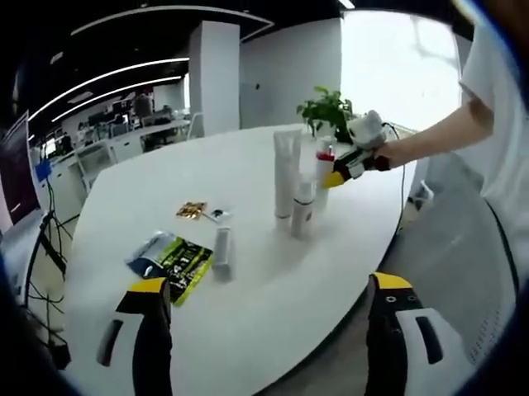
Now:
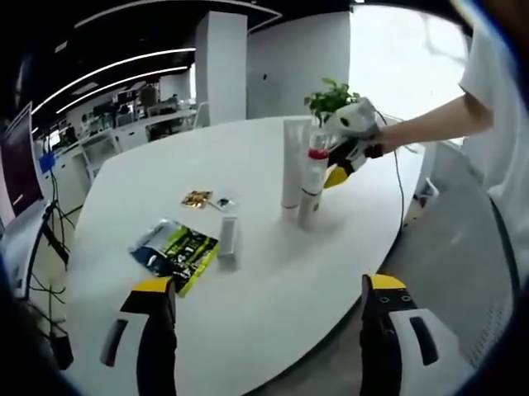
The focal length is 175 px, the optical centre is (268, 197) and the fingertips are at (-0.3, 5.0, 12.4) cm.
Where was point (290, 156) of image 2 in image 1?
[281, 166]
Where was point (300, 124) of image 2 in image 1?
[291, 134]
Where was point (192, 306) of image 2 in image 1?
[188, 315]
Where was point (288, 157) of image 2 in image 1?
[280, 168]
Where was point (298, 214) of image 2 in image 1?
[291, 224]
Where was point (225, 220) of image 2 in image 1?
[219, 231]
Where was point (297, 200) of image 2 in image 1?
[290, 210]
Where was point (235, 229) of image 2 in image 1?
[229, 240]
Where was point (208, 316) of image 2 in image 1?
[204, 325]
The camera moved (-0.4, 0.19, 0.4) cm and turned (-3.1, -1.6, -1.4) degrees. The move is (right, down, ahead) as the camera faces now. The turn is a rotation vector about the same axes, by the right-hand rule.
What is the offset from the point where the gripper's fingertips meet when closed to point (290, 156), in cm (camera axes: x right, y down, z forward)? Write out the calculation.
Match in image 1: (281, 166)
Lens distortion: small
Without the rotation = (281, 166) rotated by (3.1, 1.6, 1.4) degrees = (287, 156)
Shift in x = 287 - 290 = -3 px, too small to triangulate
Depth by eye ≈ 26.5 cm
Right of the camera ≈ 3.5 cm
Down from the camera ≈ -6.5 cm
From the fingertips = (right, down, depth) - fingertips = (3.5, -6.5, 26.5) - (-0.3, 5.0, 12.4) = (3.8, -11.5, 14.1) cm
Between the fingers? no
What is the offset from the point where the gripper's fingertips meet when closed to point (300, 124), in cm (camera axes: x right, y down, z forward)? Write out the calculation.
Match in image 1: (291, 134)
Lens distortion: small
Without the rotation = (291, 134) rotated by (3.1, 1.6, 1.4) degrees = (298, 123)
Shift in x = 298 - 300 = -2 px, too small to triangulate
Depth by eye ≈ 24.8 cm
Right of the camera ≈ 4.9 cm
Down from the camera ≈ -11.3 cm
From the fingertips = (right, down, depth) - fingertips = (4.9, -11.3, 24.8) - (-0.3, 5.0, 12.4) = (5.2, -16.3, 12.4) cm
Between the fingers? no
